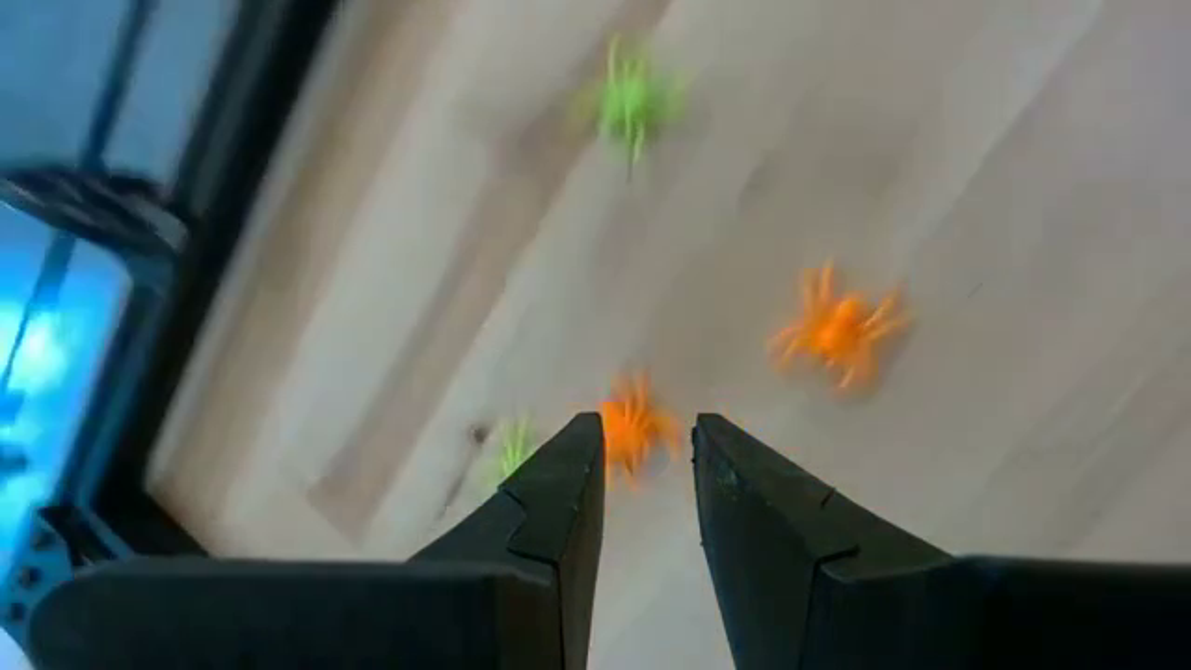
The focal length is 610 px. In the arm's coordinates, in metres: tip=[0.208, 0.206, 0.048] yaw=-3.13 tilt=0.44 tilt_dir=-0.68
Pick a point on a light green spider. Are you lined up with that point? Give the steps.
Light green spider: at (518, 428)
Where the gripper would land: (710, 394)
Offset right in the picture: about -0.059 m
Offset up in the picture: about -0.013 m
Picture right, in the arm's axes = (cos(yaw), sin(yaw)) = (cos(-3.13), sin(-3.13)) = (-1.000, -0.012)
Picture up, in the arm's axes = (-sin(yaw), cos(yaw)) = (0.012, -1.000)
Move = offset right * picture right + offset up * picture up = -0.059 * (-1.000, -0.012) + (-0.013) * (0.012, -1.000) = (0.059, 0.014) m
New position = tip + move = (0.208, 0.206) + (0.059, 0.014) = (0.267, 0.220) m
Distance to move = sqrt(0.059^2 + 0.014^2) = 0.061 m
Lined up (within 0.02 m)? 0.061 >= 0.02, so no
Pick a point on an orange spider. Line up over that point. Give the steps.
Orange spider: at (639, 425)
Where the gripper would land: (710, 394)
Offset right in the picture: about -0.021 m
Offset up in the picture: about -0.010 m
Picture right, in the arm's axes = (cos(yaw), sin(yaw)) = (cos(-3.13), sin(-3.13)) = (-1.000, -0.012)
Picture up, in the arm's axes = (-sin(yaw), cos(yaw)) = (0.012, -1.000)
Move = offset right * picture right + offset up * picture up = -0.021 * (-1.000, -0.012) + (-0.010) * (0.012, -1.000) = (0.021, 0.010) m
New position = tip + move = (0.208, 0.206) + (0.021, 0.010) = (0.229, 0.216) m
Distance to move = sqrt(0.021^2 + 0.010^2) = 0.023 m
Lined up before the move (within 0.02 m)? 0.023 >= 0.02, so no
